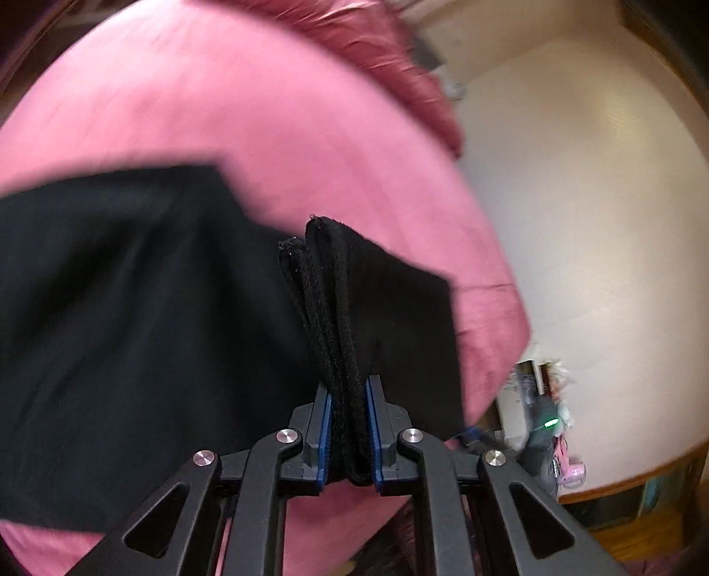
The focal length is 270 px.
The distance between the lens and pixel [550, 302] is 1541 mm.
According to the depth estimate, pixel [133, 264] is 139 mm from the camera.
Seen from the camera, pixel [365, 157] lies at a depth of 440 mm.
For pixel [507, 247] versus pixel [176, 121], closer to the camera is pixel [176, 121].
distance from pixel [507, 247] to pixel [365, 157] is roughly 1723 mm
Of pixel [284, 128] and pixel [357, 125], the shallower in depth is pixel [284, 128].
